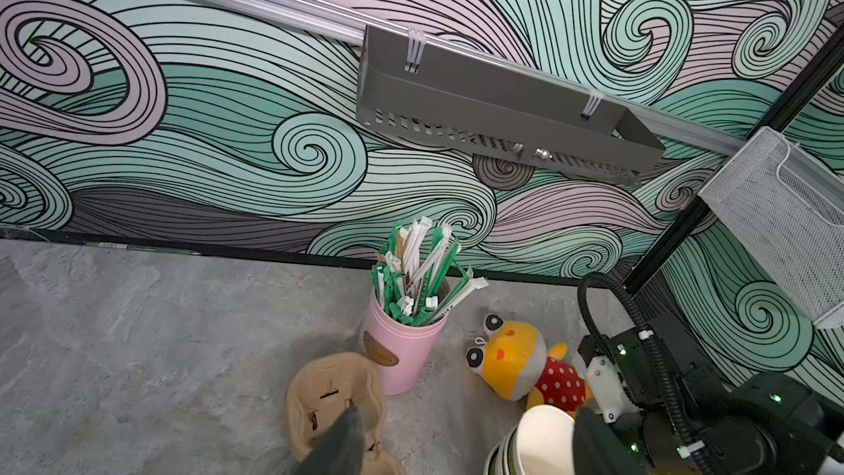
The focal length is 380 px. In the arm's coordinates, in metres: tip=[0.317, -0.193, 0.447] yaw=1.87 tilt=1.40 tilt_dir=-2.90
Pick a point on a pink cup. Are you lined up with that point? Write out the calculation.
Pink cup: at (395, 346)
Spot straight below the gripper: below the image
Error right in the image: about 0.023 m
Error up in the image: about 0.234 m
Image right, in the arm's axes = (cos(yaw), sin(yaw)) = (cos(1.87), sin(1.87)) = (-0.295, 0.956)
Image up, in the arm's axes = (-sin(yaw), cos(yaw)) = (-0.956, -0.295)
Move = error right * image right + error up * image up = 0.023 * (-0.295, 0.956) + 0.234 * (-0.956, -0.295) = (-0.230, -0.047) m
New position = tip + move = (0.317, -0.193) + (-0.230, -0.047) = (0.087, -0.240) m
Length of the move = sqrt((-0.230)^2 + (-0.047)^2) = 0.235 m
Lined up (within 0.02 m)? 0.235 >= 0.02, so no
